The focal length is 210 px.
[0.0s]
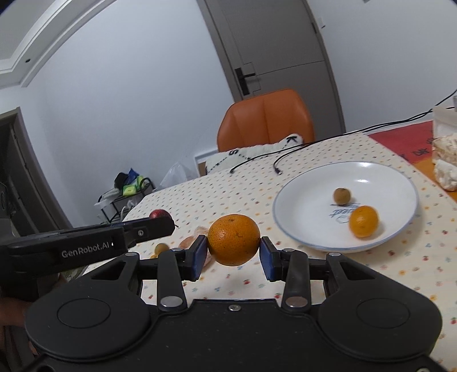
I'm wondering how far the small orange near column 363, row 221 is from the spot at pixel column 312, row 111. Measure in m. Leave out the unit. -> 1.68
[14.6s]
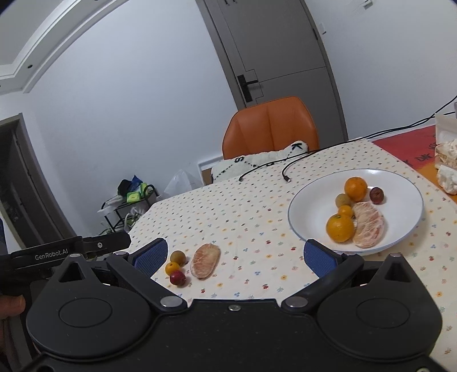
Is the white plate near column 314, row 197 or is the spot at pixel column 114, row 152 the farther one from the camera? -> spot at pixel column 114, row 152
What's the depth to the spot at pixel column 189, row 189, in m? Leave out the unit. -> 1.73
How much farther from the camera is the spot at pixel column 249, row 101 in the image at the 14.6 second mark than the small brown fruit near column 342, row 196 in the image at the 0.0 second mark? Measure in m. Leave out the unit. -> 1.37
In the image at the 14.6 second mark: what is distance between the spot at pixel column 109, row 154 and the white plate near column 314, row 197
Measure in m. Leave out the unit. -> 2.14
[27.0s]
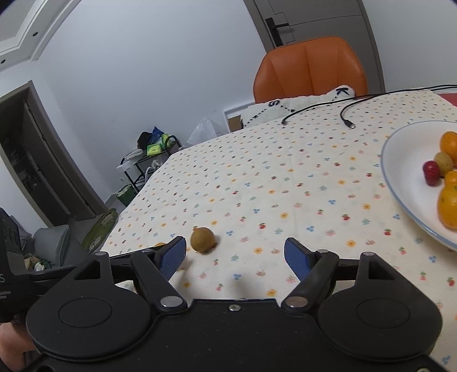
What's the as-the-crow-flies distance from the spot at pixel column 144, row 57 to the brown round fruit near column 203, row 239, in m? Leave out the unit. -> 1.87
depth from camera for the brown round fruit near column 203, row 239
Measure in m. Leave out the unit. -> 0.22
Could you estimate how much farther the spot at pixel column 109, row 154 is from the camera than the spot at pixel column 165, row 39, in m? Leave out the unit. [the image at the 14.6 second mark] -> 0.45
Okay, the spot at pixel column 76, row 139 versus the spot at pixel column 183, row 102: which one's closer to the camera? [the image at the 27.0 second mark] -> spot at pixel column 183, row 102
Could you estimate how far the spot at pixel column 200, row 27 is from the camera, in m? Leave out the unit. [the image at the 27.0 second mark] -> 1.28
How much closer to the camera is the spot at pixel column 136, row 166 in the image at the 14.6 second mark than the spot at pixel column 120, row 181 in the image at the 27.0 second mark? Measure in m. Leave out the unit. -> 0.40
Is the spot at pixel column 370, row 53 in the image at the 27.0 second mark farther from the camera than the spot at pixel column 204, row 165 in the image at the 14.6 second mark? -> No.
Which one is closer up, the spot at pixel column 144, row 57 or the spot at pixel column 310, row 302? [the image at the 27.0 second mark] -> spot at pixel column 310, row 302
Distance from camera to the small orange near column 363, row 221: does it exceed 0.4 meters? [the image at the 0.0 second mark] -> No.
